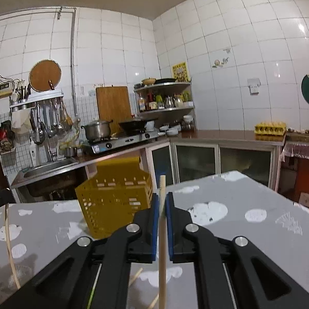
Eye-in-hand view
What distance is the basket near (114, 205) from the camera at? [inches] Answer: about 11.5 inches
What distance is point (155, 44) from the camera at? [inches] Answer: about 84.8 inches
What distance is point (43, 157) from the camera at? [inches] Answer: about 53.0 inches
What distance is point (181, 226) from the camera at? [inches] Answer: about 3.0 inches
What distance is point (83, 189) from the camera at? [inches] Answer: about 12.2 inches
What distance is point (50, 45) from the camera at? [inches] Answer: about 46.8 inches
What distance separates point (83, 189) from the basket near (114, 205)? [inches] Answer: about 3.1 inches
